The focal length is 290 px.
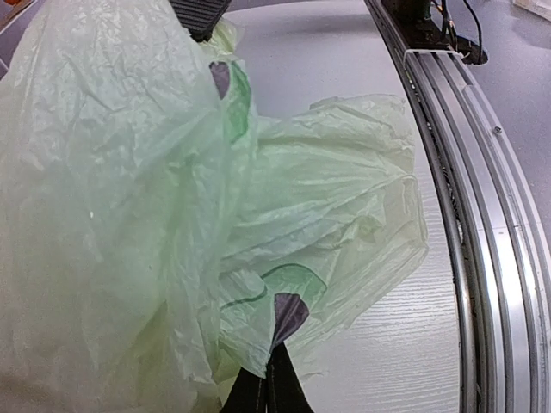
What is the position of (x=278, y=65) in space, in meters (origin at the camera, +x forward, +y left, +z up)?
(0.410, -0.017, 0.205)

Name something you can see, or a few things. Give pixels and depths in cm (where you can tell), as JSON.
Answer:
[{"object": "film", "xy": [129, 215]}, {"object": "metal rail", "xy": [469, 198], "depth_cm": 24.9}]

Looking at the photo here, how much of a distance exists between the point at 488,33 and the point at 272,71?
41.7 cm

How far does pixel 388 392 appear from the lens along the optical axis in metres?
0.19

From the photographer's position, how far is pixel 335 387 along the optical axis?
8.02 inches

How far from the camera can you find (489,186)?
24.8cm

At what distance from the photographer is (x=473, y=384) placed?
0.17 meters

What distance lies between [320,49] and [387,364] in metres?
0.43

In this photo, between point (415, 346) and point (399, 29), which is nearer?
point (415, 346)

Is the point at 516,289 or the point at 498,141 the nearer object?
the point at 516,289

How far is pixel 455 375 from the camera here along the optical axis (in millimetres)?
184

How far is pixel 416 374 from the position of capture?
0.19 m

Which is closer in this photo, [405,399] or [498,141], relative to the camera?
[405,399]

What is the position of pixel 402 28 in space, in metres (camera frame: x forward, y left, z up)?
(0.395, -0.225, 0.288)

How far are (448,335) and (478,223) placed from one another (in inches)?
4.35

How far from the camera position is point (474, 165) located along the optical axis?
0.26 m

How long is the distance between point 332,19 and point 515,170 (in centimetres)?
40.5

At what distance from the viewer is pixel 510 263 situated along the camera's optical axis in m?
0.21
